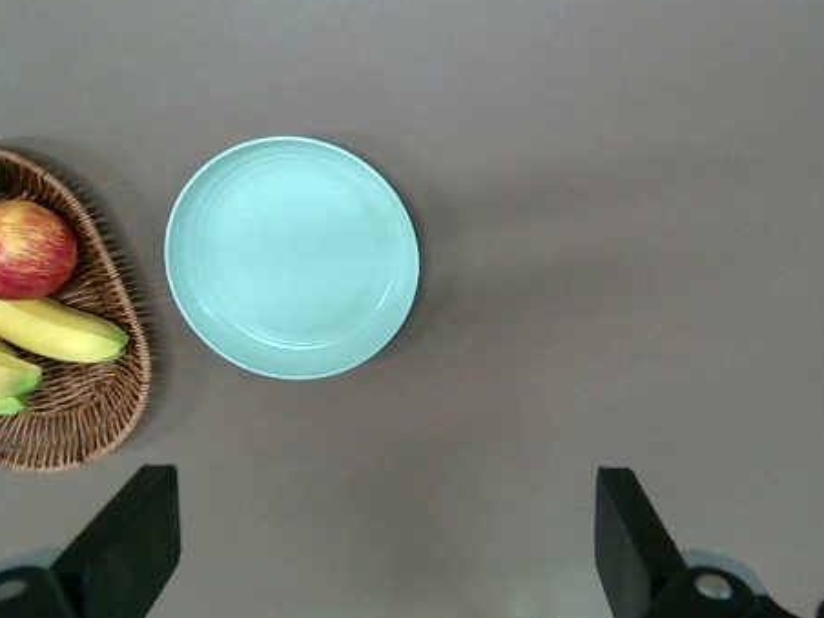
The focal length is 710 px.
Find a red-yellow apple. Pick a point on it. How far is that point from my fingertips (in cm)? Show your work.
Where the fingertips would meet: pixel (389, 482), depth ≈ 16.4 cm
Red-yellow apple: pixel (17, 252), depth ≈ 50.1 cm
Ahead = object depth − fingertip depth = 50.1 − 16.4 = 33.7 cm
Right of the fingertips ≈ -28.7 cm
Down from the fingertips ≈ -3.6 cm
Total distance = √(ahead² + right² + down²) = √(33.7² + (-28.7)² + (-3.6)²) = 44.4 cm
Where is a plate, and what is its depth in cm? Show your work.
Location: (292, 257)
Edges: (164, 257), (418, 257)
Size in the image = 418 − 164 = 254 px
Actual size ≈ 19.9 cm
Depth = focal length × actual size ÷ size in the image = 710 × 19.9 ÷ 254 = 55.6 cm
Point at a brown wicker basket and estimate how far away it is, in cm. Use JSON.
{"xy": [86, 409], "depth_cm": 60.0}
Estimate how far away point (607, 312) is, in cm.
58.4
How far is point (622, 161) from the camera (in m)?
0.554
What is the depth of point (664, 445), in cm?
61.3
